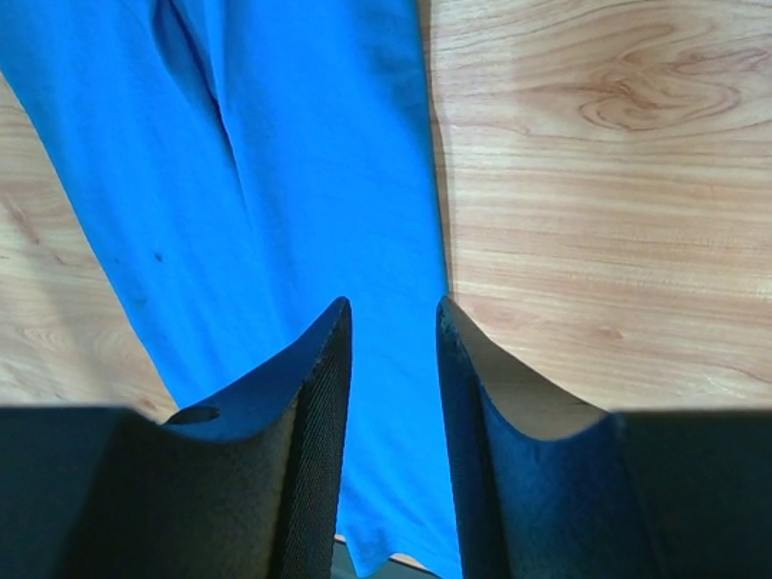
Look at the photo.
> distance gripper fingertips→the blue cloth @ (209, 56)? Report lengths in centimetres. Number only.
14.3
